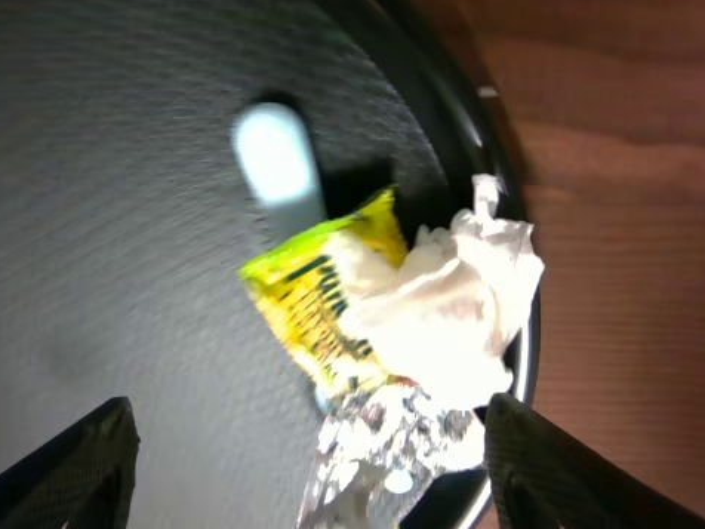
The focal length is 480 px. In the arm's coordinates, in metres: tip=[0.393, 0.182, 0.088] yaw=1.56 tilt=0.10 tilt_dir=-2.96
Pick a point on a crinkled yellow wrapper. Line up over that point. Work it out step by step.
Crinkled yellow wrapper: at (291, 276)
Where the gripper would land: (315, 301)
Error right in the picture ≈ -0.008 m
Error up in the picture ≈ 0.009 m
Picture right, in the arm's axes = (cos(yaw), sin(yaw)) = (cos(1.56), sin(1.56)) = (0.011, 1.000)
Picture up, in the arm's axes = (-sin(yaw), cos(yaw)) = (-1.000, 0.011)
Move = error right * picture right + error up * picture up = -0.008 * (0.011, 1.000) + 0.009 * (-1.000, 0.011) = (-0.009, -0.008) m
New position = tip + move = (0.393, 0.182) + (-0.009, -0.008) = (0.384, 0.174) m
Distance to move = sqrt((-0.009)^2 + (-0.008)^2) = 0.012 m
Lined up to begin with (within 0.02 m)? 0.012 < 0.02, so yes
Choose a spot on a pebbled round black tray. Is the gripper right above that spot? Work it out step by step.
Pebbled round black tray: at (54, 231)
Where the gripper would land: (315, 301)
Error right in the picture ≈ -0.097 m
Error up in the picture ≈ 0.016 m
Picture right, in the arm's axes = (cos(yaw), sin(yaw)) = (cos(1.56), sin(1.56)) = (0.011, 1.000)
Picture up, in the arm's axes = (-sin(yaw), cos(yaw)) = (-1.000, 0.011)
Move = error right * picture right + error up * picture up = -0.097 * (0.011, 1.000) + 0.016 * (-1.000, 0.011) = (-0.017, -0.097) m
New position = tip + move = (0.393, 0.182) + (-0.017, -0.097) = (0.376, 0.085) m
Distance to move = sqrt((-0.017)^2 + (-0.097)^2) = 0.098 m
Lined up (within 0.02 m)? 0.098 >= 0.02, so no
